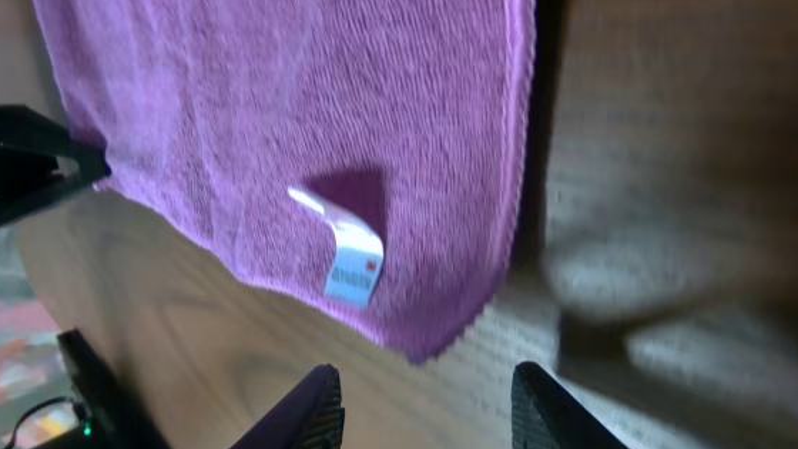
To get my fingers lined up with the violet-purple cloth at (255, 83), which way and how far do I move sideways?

Left 5.3 cm

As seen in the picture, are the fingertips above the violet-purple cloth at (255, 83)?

No

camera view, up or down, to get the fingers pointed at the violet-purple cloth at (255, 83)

Up

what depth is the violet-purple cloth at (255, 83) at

14.7 cm

